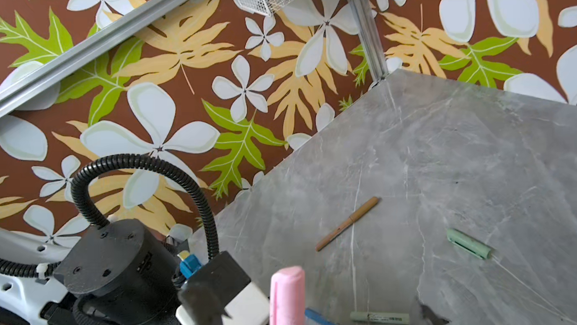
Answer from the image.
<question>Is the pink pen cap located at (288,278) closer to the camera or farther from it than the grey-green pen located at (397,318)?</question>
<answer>Closer</answer>
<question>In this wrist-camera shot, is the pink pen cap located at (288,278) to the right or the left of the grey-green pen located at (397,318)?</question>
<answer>Left</answer>
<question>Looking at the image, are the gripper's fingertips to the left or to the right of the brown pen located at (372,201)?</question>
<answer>Left</answer>
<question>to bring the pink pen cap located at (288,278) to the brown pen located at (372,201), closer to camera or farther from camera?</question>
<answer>Farther</answer>
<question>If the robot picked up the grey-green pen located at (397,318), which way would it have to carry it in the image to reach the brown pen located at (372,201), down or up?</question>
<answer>Up</answer>
